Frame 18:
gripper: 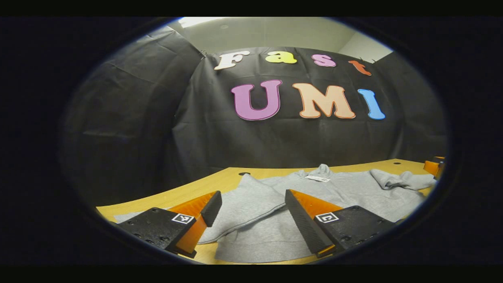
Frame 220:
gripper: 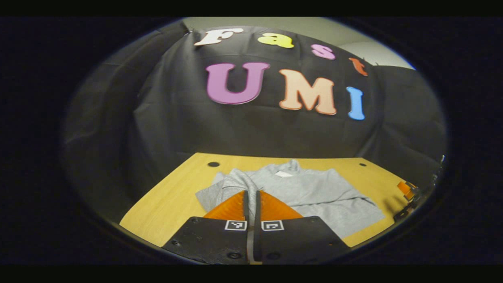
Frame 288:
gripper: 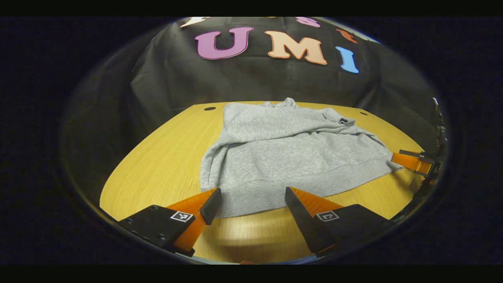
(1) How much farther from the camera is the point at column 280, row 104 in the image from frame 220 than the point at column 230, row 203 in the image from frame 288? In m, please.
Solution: 0.467 m
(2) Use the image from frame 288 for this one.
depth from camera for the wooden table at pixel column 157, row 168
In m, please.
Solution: 0.216 m
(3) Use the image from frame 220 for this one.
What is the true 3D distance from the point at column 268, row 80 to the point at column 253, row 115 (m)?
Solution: 0.222 m
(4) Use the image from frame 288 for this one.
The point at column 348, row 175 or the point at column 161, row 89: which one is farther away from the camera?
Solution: The point at column 161, row 89
